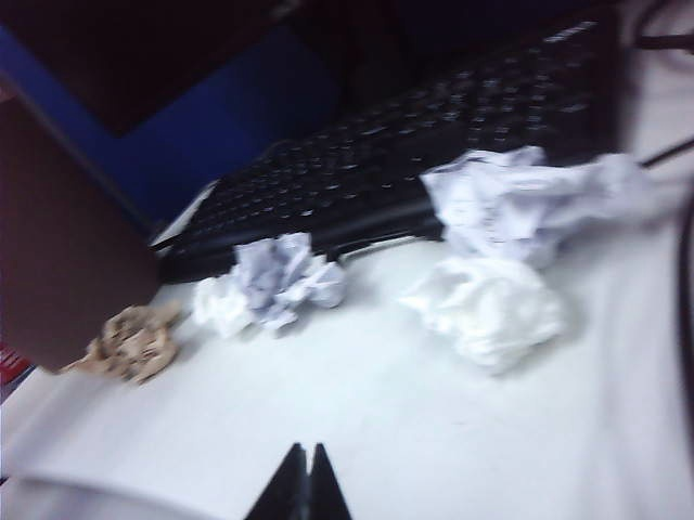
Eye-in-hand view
Ignore everything else; how wide is the large white wad?
A: 4.6 centimetres B: 7.4 centimetres C: 2.9 centimetres
A
distance from camera to the tan ball?
A: 55.7 centimetres B: 36.7 centimetres
B
What's the range from the camera to the large white wad?
A: 39.8 centimetres B: 18.2 centimetres C: 191.0 centimetres D: 87.2 centimetres
B
